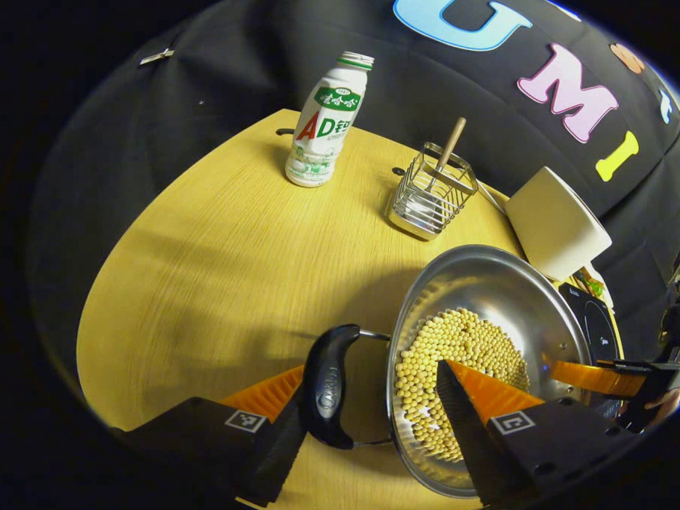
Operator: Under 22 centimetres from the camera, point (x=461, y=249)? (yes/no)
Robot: yes
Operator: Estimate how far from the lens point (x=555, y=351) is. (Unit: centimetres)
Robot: 17.7 centimetres
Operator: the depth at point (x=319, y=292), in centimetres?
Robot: 20.1 centimetres
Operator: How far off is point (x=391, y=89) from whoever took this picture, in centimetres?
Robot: 42.3 centimetres
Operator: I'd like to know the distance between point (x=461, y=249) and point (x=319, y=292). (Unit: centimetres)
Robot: 12.5 centimetres
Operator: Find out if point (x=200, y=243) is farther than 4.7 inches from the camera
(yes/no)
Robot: yes
